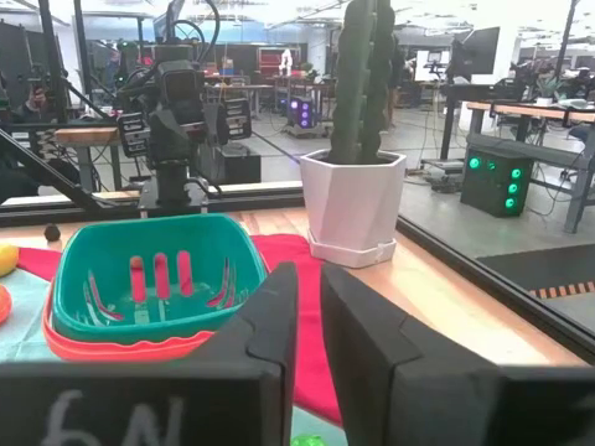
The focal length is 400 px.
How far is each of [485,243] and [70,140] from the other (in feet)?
9.01

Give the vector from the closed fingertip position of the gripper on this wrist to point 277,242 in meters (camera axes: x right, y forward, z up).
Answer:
(-0.035, 0.514, -0.012)

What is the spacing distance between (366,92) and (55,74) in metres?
2.08

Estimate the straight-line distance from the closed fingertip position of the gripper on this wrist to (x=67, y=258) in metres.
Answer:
0.30

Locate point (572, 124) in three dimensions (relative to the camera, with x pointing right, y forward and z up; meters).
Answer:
(2.178, 3.348, 0.785)

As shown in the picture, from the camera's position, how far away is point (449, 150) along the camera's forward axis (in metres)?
4.70

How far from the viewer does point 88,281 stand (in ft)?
1.28

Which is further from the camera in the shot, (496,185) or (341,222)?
(496,185)

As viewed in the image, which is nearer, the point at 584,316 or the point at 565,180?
the point at 584,316

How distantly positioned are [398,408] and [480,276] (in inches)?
19.79

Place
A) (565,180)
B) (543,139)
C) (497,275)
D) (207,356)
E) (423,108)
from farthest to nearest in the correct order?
(423,108), (543,139), (565,180), (497,275), (207,356)

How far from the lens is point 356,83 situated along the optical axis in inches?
20.31

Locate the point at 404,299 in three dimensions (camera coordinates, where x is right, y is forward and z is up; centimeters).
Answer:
(12.5, 48.5, -9.0)

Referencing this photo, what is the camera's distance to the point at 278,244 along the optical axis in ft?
2.01

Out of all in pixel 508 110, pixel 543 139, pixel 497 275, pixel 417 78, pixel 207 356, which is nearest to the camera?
pixel 207 356

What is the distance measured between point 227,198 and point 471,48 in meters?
4.07

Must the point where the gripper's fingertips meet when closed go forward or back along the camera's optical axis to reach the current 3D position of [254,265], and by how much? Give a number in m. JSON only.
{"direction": "forward", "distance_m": 0.224}

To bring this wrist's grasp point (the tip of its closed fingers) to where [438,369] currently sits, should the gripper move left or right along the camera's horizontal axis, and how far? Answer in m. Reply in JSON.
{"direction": "right", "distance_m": 0.018}

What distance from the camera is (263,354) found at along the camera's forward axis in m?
0.06

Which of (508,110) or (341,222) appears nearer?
(341,222)

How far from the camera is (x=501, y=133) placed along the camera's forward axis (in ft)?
13.54

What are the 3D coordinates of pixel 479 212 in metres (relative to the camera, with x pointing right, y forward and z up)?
(1.589, 3.659, 0.093)

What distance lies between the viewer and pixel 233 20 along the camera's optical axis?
14.564 ft

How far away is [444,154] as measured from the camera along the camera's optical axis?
15.016 ft

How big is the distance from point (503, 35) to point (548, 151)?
138.6cm

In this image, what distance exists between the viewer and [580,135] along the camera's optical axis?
3.48 meters

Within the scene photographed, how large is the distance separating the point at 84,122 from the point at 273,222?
5.390 ft
